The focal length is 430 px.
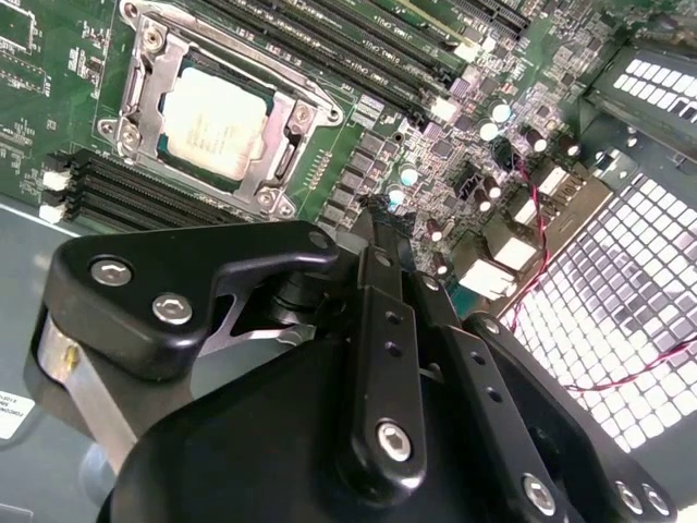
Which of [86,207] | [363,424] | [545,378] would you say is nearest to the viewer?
[363,424]

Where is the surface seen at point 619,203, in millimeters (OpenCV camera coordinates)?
(111, -23, 175)

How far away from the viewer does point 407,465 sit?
60mm

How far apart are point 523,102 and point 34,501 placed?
0.793ft

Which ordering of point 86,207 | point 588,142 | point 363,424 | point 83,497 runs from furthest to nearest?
point 86,207, point 588,142, point 83,497, point 363,424

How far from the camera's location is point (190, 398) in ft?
0.237

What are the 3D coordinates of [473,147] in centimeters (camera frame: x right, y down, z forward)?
(6.0, -5.3, 20.6)

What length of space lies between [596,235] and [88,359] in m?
0.185

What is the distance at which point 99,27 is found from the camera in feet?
0.598

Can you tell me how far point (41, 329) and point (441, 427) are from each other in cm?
7.4

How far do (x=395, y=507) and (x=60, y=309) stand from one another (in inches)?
2.39

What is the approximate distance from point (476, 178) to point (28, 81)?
21.2 centimetres

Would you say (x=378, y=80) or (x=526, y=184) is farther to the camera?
(x=526, y=184)

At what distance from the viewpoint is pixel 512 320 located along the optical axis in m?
0.207

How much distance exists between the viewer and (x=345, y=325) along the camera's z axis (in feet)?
0.323

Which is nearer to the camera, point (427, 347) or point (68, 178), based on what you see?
point (427, 347)

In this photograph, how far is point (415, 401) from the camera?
0.072 metres

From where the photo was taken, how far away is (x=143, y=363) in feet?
0.225

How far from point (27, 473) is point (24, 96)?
0.538 feet

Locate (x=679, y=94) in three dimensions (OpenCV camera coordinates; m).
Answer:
(0.114, -0.057, 0.146)

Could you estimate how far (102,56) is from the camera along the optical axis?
0.618 ft

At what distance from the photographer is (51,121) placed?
0.674ft
